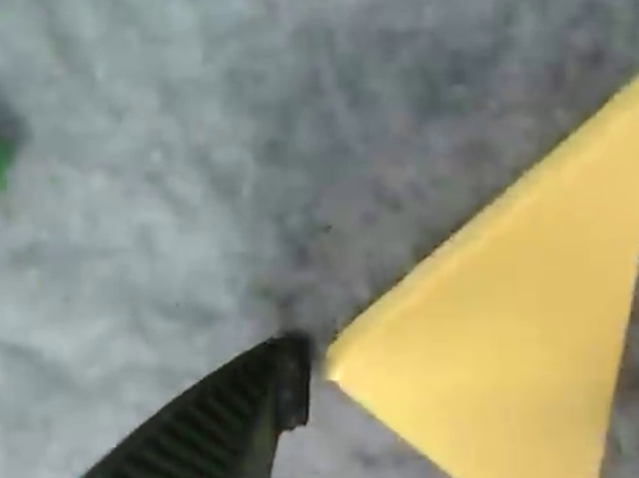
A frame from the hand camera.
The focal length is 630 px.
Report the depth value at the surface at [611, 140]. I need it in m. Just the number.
0.099
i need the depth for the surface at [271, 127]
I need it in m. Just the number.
0.104
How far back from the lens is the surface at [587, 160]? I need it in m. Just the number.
0.100
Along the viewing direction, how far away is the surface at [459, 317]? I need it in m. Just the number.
0.115
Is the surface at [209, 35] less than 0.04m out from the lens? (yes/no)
No.
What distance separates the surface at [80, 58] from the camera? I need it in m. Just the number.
0.101
